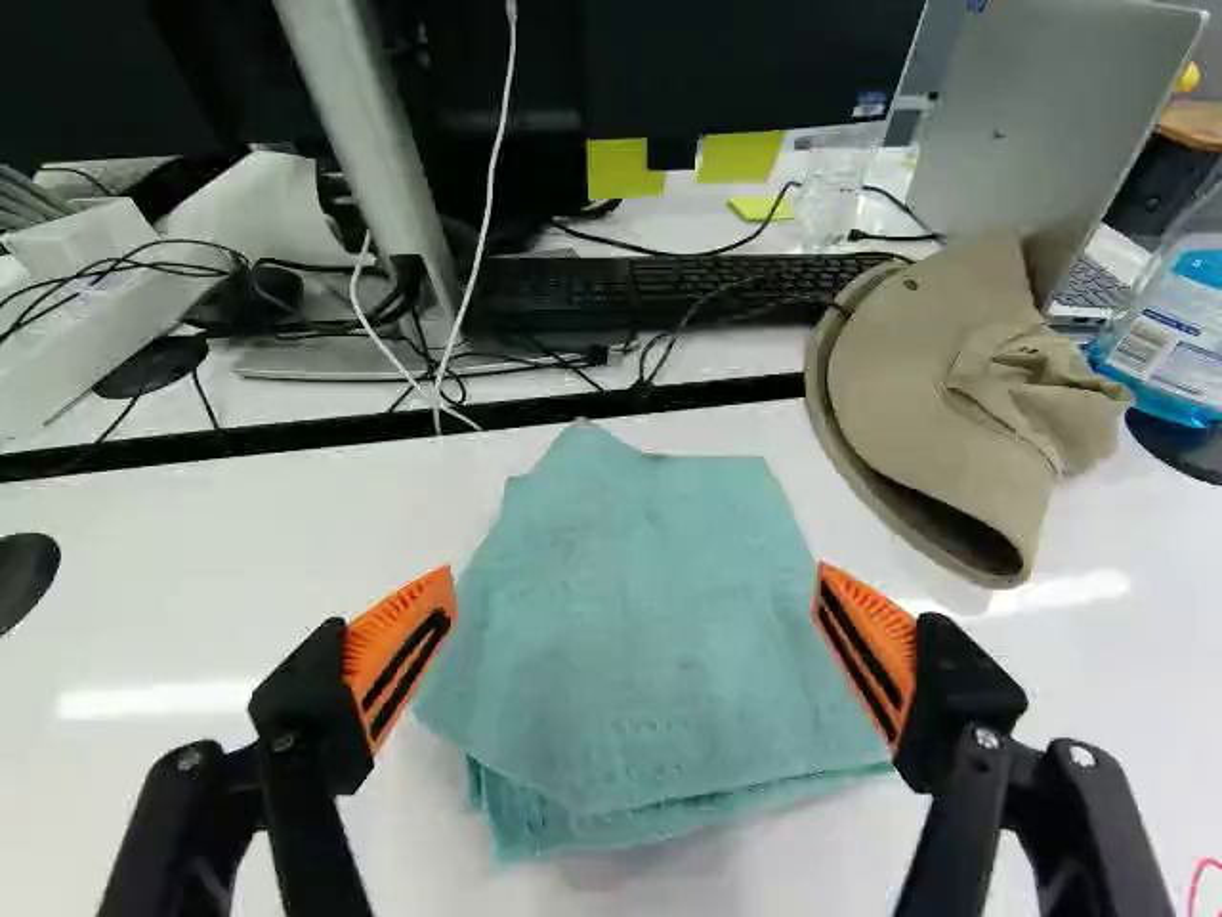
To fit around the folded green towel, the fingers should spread 20.7 cm.
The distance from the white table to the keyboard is 39.1 cm.
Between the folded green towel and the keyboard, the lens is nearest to the folded green towel.
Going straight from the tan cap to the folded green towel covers 29.5 cm.
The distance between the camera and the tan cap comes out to 31.6 cm.
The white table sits 27.2 cm from the camera.
